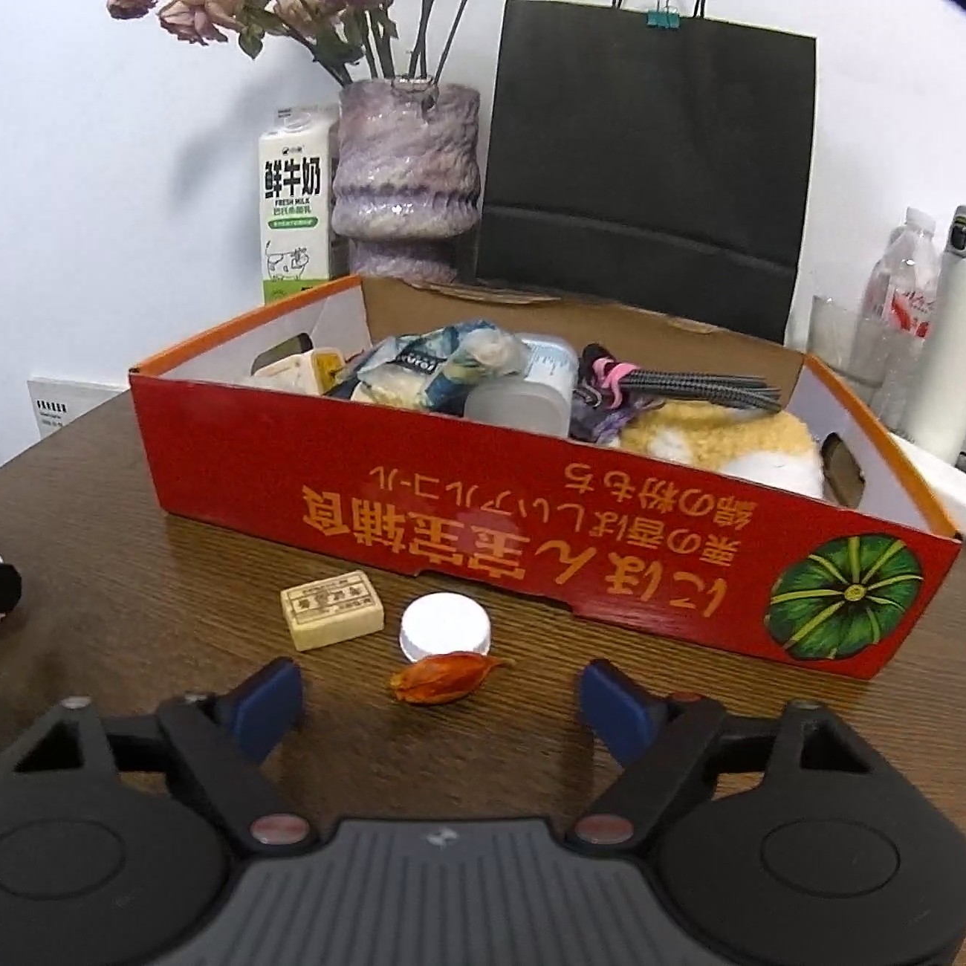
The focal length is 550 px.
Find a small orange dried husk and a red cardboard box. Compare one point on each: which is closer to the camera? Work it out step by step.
Small orange dried husk: pixel (444, 675), depth ≈ 15.6 cm
Red cardboard box: pixel (519, 550), depth ≈ 18.3 cm
Compare the depths: 15.6 < 18.3
Closer: small orange dried husk
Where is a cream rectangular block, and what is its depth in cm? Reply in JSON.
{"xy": [333, 610], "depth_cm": 17.8}
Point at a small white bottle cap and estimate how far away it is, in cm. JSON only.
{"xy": [446, 626], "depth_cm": 17.8}
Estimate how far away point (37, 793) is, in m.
0.051
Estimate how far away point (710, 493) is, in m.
0.147
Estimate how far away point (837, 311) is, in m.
0.325
